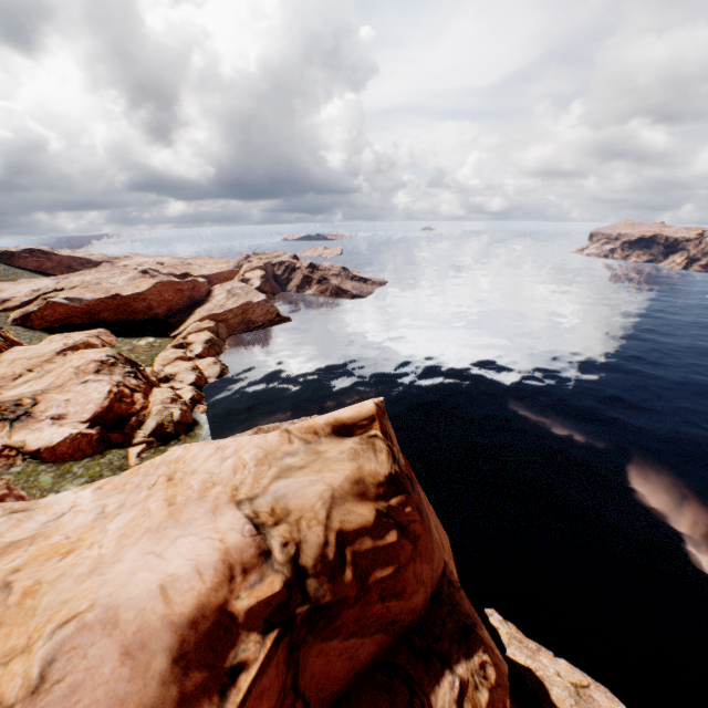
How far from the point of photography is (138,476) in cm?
1314

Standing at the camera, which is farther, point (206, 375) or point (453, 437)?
point (206, 375)

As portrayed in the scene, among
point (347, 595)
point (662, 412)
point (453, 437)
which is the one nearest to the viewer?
point (347, 595)

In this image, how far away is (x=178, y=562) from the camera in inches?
366

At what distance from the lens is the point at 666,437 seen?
4494cm

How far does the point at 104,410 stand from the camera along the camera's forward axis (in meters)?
41.2

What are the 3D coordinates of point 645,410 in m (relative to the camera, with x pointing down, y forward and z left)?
(8.14, 50.56, -41.64)

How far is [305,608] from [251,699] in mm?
2038

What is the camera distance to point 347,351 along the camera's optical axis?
2847 inches

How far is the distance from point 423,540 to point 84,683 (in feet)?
31.0

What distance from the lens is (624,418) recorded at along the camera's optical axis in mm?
48875

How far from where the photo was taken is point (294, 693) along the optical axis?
8.77 m

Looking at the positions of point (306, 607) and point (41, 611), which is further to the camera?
point (306, 607)

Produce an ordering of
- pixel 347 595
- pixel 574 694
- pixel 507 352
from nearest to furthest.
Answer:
pixel 347 595 → pixel 574 694 → pixel 507 352

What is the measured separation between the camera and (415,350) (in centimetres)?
7219

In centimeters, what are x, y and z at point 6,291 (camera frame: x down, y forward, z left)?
(-1382, 7825, 7691)

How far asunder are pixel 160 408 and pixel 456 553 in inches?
1521

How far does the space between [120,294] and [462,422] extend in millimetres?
72880

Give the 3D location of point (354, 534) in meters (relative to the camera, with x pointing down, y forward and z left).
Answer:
(5.88, 11.52, -0.02)

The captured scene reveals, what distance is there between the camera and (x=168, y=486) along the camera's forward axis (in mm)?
12289

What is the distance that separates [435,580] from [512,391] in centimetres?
4838

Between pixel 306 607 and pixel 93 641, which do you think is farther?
pixel 306 607

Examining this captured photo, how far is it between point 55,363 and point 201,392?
835 inches
